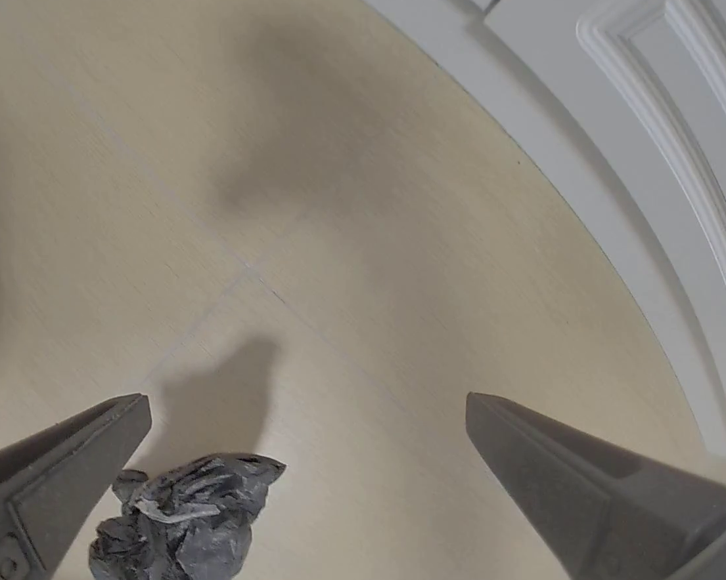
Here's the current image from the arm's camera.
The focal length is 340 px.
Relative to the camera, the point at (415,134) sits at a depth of 27 centimeters.
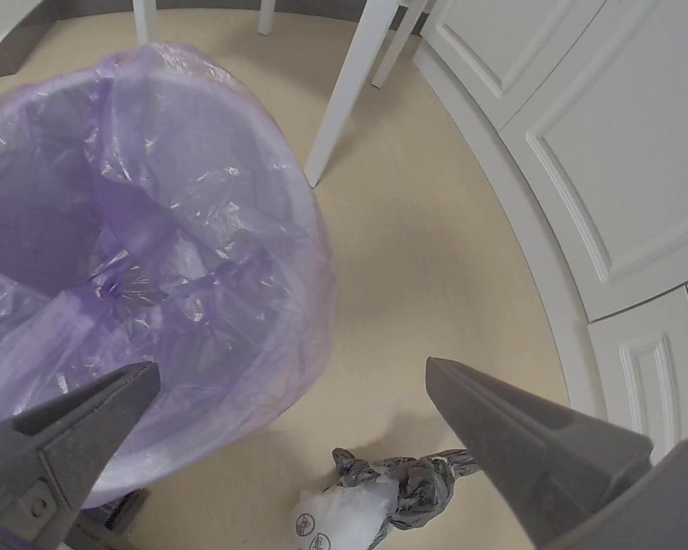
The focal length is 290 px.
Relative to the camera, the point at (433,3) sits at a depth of 68 centimeters.
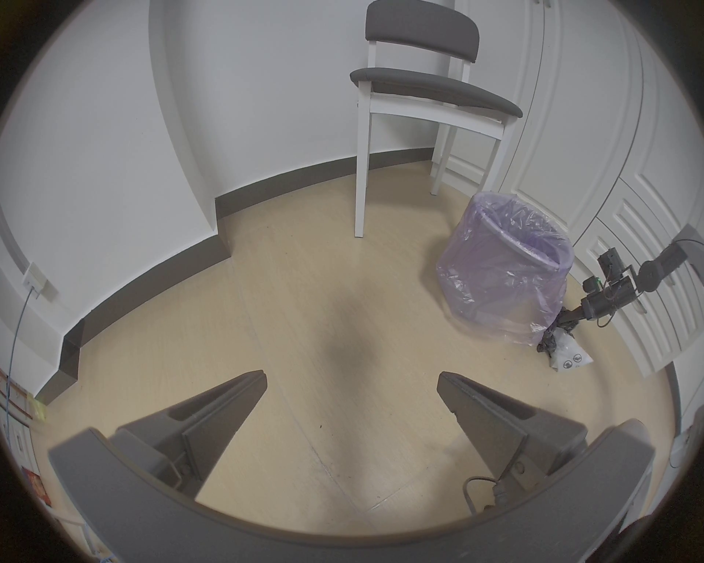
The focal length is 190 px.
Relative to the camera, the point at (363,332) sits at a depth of 39 centimeters.
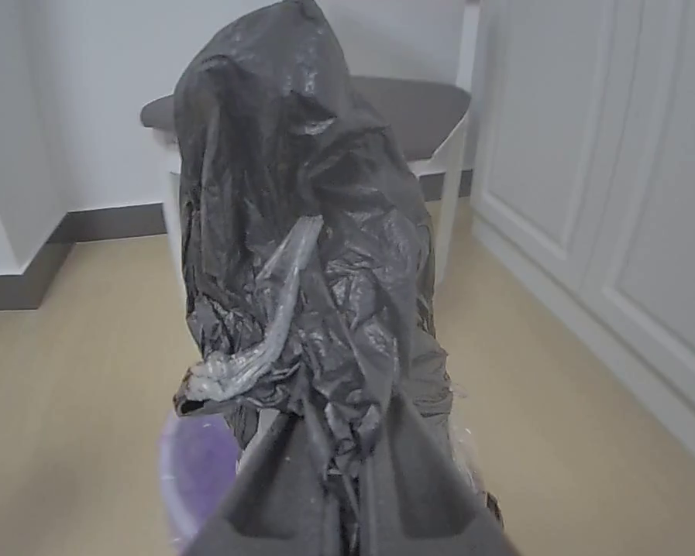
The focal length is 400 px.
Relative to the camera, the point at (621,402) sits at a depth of 61 centimeters.
